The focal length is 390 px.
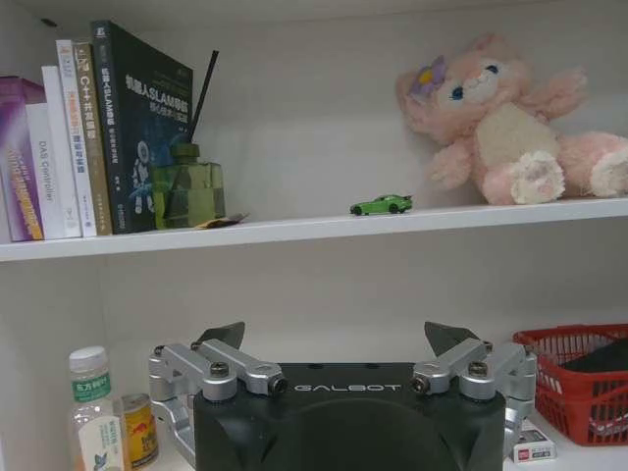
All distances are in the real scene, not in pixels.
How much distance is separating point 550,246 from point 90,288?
797 millimetres

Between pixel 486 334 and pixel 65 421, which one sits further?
pixel 486 334

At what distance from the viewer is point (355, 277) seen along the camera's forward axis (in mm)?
676

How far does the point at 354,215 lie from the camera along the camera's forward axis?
0.52m

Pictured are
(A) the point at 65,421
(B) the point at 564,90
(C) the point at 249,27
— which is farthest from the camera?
(C) the point at 249,27

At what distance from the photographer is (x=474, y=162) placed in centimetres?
57.4

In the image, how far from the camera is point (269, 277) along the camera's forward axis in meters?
0.68

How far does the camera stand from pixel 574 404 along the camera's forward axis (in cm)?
52.3

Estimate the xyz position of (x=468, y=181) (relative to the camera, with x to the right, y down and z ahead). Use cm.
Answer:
(25.9, -10.0, 64.8)

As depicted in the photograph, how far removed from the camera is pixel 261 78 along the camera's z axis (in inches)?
25.36

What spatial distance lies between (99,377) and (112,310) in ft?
0.76

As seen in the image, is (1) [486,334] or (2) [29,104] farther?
(1) [486,334]

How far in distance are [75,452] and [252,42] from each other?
0.64 m

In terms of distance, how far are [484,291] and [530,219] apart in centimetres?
28.1

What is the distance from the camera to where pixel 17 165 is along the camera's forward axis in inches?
18.98

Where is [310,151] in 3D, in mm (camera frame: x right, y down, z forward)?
(-7, -151, 656)

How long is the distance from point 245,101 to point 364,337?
45.6cm

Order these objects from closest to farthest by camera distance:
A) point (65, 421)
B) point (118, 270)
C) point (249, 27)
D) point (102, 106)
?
1. point (102, 106)
2. point (65, 421)
3. point (249, 27)
4. point (118, 270)

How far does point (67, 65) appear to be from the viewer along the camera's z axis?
46.3 cm

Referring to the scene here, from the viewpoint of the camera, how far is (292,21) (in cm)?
63.1

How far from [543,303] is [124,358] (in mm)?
756

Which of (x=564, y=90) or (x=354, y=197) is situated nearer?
(x=564, y=90)

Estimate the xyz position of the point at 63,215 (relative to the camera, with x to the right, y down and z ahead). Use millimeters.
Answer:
(-318, -32, 485)
